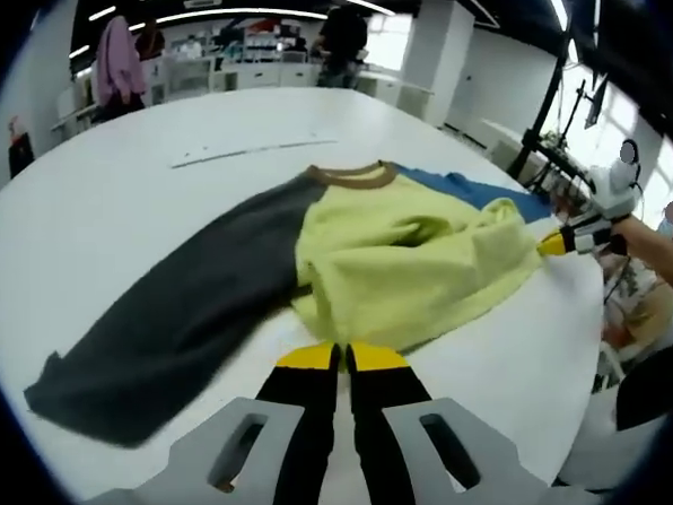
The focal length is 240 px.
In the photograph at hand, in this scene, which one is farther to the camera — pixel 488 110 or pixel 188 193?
pixel 488 110

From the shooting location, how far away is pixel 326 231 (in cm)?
22.3

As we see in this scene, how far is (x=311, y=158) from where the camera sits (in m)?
0.35

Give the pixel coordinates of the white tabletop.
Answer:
[118, 191]

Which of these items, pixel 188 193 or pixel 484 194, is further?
pixel 484 194

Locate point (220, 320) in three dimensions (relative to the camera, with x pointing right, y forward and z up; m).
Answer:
(-0.081, 0.149, -0.048)

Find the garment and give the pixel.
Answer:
(404,259)

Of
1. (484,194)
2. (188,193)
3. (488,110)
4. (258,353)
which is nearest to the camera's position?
(258,353)

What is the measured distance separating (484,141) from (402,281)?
15.693ft

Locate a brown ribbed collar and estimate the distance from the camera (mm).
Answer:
(351, 177), 310 mm

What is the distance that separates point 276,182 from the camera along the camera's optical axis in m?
0.29

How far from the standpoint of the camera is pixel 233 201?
0.816 feet

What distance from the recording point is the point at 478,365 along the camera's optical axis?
0.514 feet

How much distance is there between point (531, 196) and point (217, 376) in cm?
69.8

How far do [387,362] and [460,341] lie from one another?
116mm

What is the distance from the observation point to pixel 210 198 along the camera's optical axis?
247mm

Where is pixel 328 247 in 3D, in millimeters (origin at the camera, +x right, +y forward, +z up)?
(-7, 199, 4)

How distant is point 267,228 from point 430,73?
434.6 cm

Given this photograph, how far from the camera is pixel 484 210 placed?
11.84 inches

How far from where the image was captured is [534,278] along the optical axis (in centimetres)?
24.2
